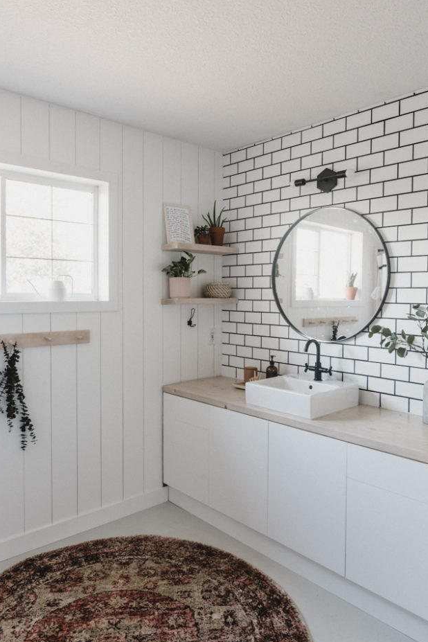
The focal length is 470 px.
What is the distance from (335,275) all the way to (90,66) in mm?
1819

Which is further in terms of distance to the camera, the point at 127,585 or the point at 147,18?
the point at 127,585

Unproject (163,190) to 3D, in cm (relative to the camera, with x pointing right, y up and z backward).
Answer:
(-36, 94, -337)

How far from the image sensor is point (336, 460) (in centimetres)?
234

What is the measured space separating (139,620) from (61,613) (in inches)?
14.9

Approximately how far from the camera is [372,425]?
240 centimetres

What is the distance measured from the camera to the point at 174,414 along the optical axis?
3334mm

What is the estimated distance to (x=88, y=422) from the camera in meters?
3.07

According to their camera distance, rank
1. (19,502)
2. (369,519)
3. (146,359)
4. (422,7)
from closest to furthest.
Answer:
(422,7)
(369,519)
(19,502)
(146,359)

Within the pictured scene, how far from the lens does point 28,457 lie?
9.26 ft

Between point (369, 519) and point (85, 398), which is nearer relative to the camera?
point (369, 519)

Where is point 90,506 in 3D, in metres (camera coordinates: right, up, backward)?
(-0.80, -1.20, -3.10)

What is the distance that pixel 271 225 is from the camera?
3389 mm

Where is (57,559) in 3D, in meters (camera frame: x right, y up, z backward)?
(-0.89, -1.36, -2.73)

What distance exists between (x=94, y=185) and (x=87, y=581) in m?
2.36

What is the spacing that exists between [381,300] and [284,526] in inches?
54.4

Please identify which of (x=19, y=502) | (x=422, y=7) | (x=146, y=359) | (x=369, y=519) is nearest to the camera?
(x=422, y=7)

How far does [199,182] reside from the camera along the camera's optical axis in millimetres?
3608

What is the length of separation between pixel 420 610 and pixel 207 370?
212 centimetres

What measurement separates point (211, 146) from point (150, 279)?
1169 mm

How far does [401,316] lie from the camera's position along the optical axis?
266 centimetres

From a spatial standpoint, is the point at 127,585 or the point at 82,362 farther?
the point at 82,362

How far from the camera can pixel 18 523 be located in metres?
2.80
